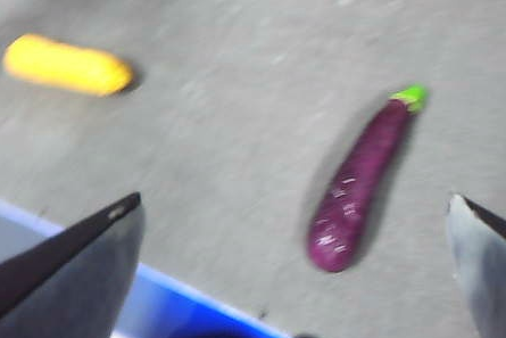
How far does the yellow corn cob lie from the point of view of this shot?
=> 0.487 metres
Width of the yellow corn cob greater than 0.02 metres?
=> yes
